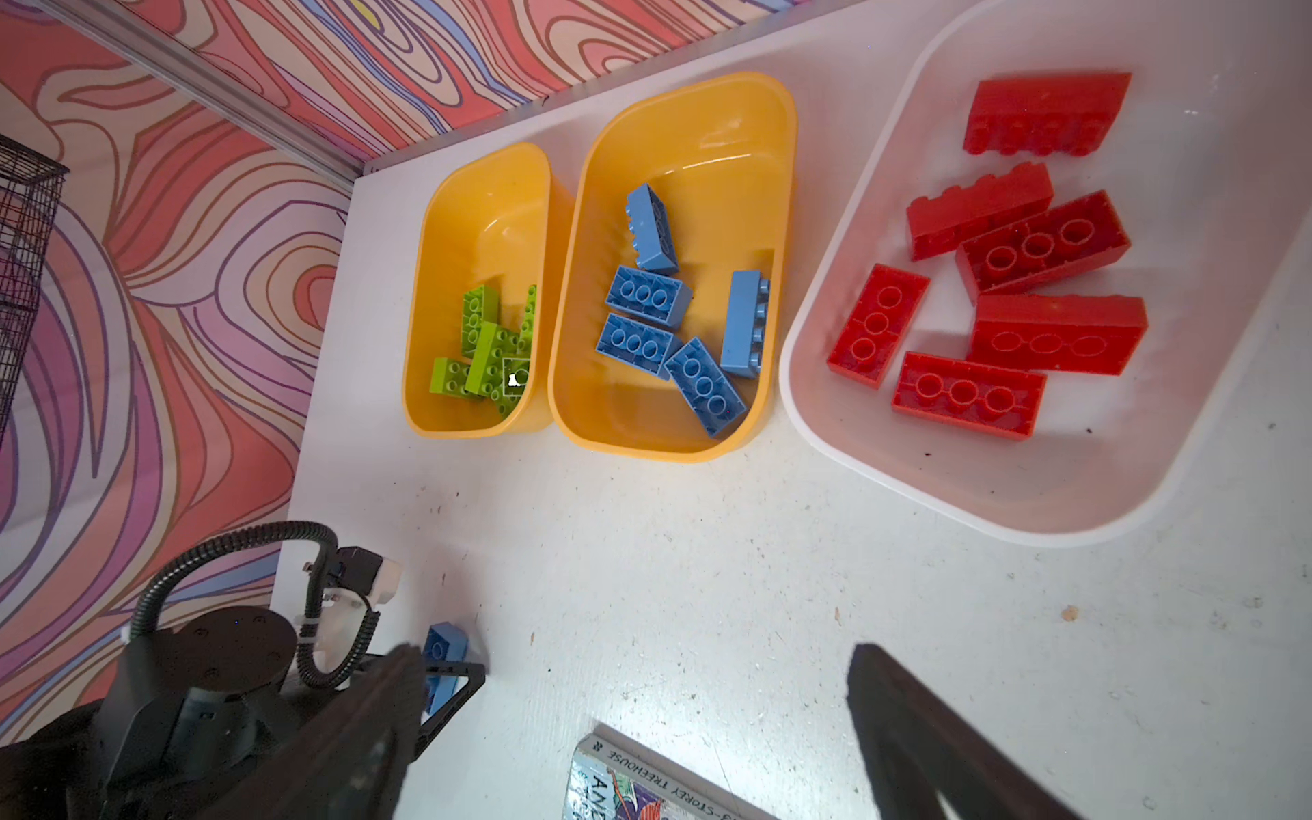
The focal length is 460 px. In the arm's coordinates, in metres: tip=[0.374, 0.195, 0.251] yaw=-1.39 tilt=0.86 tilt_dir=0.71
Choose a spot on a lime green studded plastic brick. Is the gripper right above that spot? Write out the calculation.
Lime green studded plastic brick: at (480, 300)
Where the gripper would land: (811, 573)
Error right in the picture ≈ -0.290 m
Error up in the picture ≈ 0.239 m
Picture right, in the arm's axes = (cos(yaw), sin(yaw)) = (cos(-1.39), sin(-1.39)) = (0.180, -0.984)
Picture up, in the arm's axes = (-sin(yaw), cos(yaw)) = (0.984, 0.180)
Move = error right × picture right + error up × picture up = -0.290 × (0.180, -0.984) + 0.239 × (0.984, 0.180) = (0.183, 0.328) m
New position = tip + move = (0.374, 0.195) + (0.183, 0.328) = (0.557, 0.523) m
Distance to move = √(0.183² + 0.328²) = 0.376 m
Lined up (within 0.02 m)? 0.376 ≥ 0.02, so no
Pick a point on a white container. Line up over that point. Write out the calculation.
White container: at (1077, 476)
Where the gripper would land: (811, 573)
Error right in the picture ≈ 0.135 m
Error up in the picture ≈ 0.050 m
Picture right, in the arm's axes = (cos(yaw), sin(yaw)) = (cos(-1.39), sin(-1.39)) = (0.180, -0.984)
Picture up, in the arm's axes = (-sin(yaw), cos(yaw)) = (0.984, 0.180)
Move = error right × picture right + error up × picture up = 0.135 × (0.180, -0.984) + 0.050 × (0.984, 0.180) = (0.074, -0.124) m
New position = tip + move = (0.374, 0.195) + (0.074, -0.124) = (0.448, 0.071) m
Distance to move = √(0.074² + (-0.124)²) = 0.144 m
Lined up before moving (within 0.02 m)? 0.144 ≥ 0.02, so no
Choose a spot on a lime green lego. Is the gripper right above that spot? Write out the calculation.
Lime green lego: at (499, 343)
Where the gripper would land: (811, 573)
Error right in the picture ≈ -0.253 m
Error up in the picture ≈ 0.185 m
Picture right, in the arm's axes = (cos(yaw), sin(yaw)) = (cos(-1.39), sin(-1.39)) = (0.180, -0.984)
Picture up, in the arm's axes = (-sin(yaw), cos(yaw)) = (0.984, 0.180)
Move = error right × picture right + error up × picture up = -0.253 × (0.180, -0.984) + 0.185 × (0.984, 0.180) = (0.137, 0.282) m
New position = tip + move = (0.374, 0.195) + (0.137, 0.282) = (0.511, 0.477) m
Distance to move = √(0.137² + 0.282²) = 0.314 m
Lined up (within 0.02 m)? 0.314 ≥ 0.02, so no
